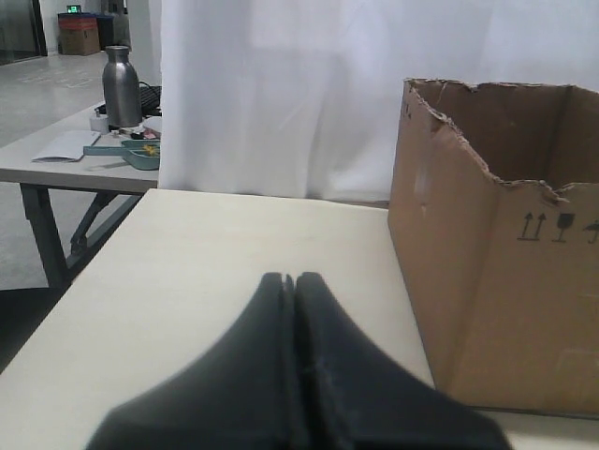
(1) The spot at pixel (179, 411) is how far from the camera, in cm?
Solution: roughly 5.6 cm
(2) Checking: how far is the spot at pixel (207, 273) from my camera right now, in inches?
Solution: roughly 20.2 in
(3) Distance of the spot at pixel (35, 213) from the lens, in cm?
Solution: roughly 103.3 cm
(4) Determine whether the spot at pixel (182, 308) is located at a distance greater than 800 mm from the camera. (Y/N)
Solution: N
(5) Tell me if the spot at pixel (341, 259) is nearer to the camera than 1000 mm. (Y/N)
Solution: Y
